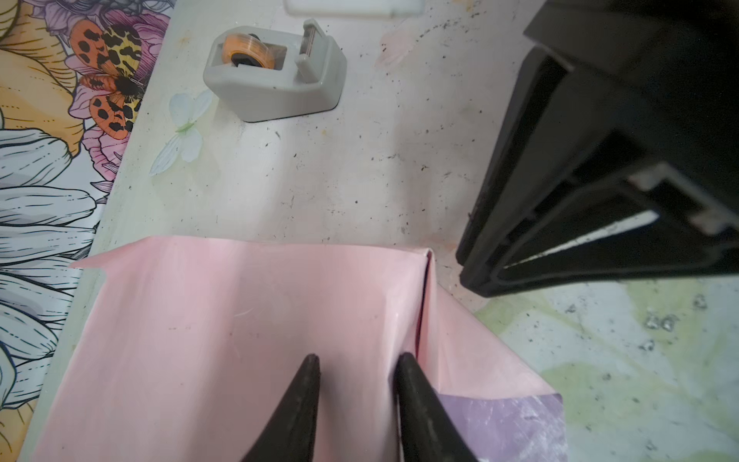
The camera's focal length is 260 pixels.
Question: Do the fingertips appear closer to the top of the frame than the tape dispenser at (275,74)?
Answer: no

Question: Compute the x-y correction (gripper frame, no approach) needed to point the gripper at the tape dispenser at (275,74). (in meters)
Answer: left 0.066 meters, up 0.093 meters

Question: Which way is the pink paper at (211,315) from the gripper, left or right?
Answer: left

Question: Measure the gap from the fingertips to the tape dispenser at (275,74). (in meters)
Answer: 0.215 meters

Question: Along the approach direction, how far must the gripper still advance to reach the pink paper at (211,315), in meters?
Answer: 0.030 meters

